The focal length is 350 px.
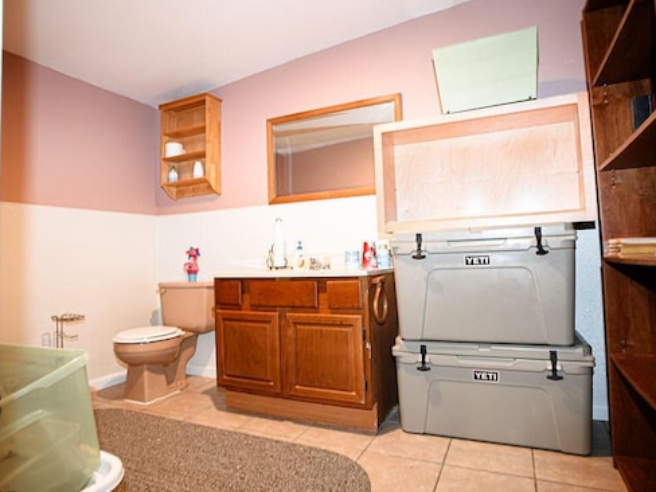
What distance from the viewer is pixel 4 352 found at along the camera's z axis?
1008 millimetres

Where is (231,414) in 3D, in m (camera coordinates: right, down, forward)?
(-0.56, 1.00, 2.17)

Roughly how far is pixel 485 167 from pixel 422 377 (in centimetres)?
120

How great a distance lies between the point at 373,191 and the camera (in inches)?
90.6

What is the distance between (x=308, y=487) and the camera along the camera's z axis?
1.40 meters

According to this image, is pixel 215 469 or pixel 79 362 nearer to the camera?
pixel 79 362

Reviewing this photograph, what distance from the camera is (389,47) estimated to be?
7.58 feet

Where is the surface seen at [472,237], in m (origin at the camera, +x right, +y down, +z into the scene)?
(0.68, -0.04, 1.60)

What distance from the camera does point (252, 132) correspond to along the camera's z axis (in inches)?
112

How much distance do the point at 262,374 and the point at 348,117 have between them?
1.74m

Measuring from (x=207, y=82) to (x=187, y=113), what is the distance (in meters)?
0.36

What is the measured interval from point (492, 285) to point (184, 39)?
2.53 meters

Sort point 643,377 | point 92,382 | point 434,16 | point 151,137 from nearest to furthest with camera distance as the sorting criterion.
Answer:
point 643,377 → point 434,16 → point 92,382 → point 151,137

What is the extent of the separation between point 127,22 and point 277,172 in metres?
1.31

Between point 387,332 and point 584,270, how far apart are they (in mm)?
1111

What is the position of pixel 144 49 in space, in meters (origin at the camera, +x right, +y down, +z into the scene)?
(-1.29, -1.40, 2.54)

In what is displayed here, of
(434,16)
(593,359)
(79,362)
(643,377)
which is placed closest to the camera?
(79,362)

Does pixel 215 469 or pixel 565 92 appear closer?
pixel 215 469

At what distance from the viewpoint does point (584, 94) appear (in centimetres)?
156

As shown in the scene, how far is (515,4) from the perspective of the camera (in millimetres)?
1952

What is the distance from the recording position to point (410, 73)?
7.36 ft

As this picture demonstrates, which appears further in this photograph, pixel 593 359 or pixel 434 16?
pixel 434 16

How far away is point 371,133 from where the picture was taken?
235 cm
